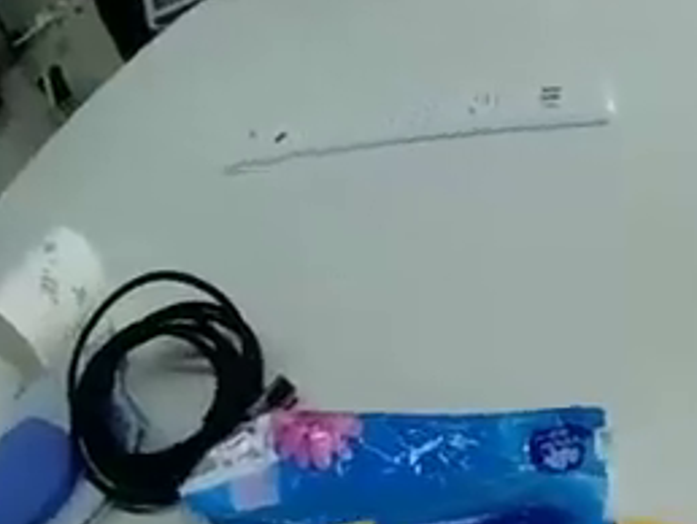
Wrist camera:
What distance is the point at (684,384) from the camera at? Reply in plain English.
Answer:
The z-distance from the camera to the point at (684,384) is 17.2 centimetres.
Checking: how far is the point at (452,17) from the point at (312,76)? Reply in plain English.
Answer:
Between the point at (452,17) and the point at (312,76), the distance is 14.0 centimetres.
What's the depth to the point at (198,76)? Reply in plain English.
Answer:
The depth of the point at (198,76) is 63.6 centimetres.
Give me the range from the camera to the point at (452,17). Reply in plain English.
Answer:
The depth at the point at (452,17) is 49.1 centimetres.
